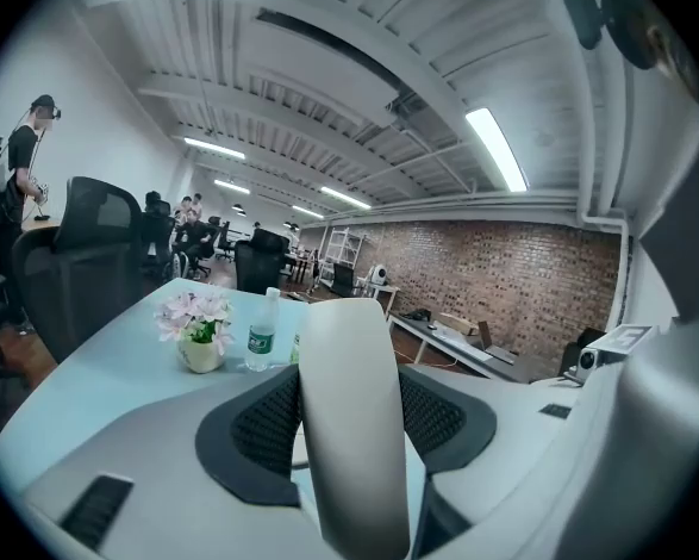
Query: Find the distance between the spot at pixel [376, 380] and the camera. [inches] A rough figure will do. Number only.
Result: 3
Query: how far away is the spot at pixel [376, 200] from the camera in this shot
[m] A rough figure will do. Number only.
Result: 4.36
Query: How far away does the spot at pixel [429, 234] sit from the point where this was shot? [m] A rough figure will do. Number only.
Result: 3.31
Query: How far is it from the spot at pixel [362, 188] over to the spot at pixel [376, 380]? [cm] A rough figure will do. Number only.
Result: 446
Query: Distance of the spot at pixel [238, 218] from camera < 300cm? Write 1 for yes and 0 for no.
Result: 0
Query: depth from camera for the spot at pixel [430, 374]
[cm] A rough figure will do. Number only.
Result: 7
